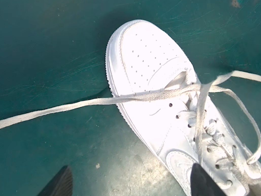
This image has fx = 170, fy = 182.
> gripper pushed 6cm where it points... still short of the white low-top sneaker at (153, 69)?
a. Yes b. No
a
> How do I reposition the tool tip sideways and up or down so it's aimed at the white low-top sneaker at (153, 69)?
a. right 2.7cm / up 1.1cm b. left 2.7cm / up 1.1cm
a
